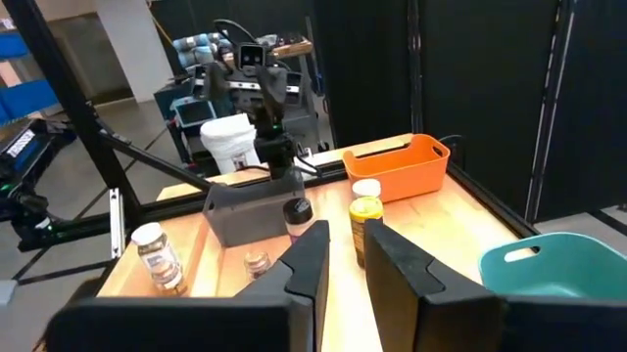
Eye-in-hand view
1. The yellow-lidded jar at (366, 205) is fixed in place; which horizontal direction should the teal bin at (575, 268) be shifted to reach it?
left
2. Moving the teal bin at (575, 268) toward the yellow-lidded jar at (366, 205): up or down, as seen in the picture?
up
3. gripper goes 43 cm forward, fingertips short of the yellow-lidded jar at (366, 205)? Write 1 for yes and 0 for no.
0
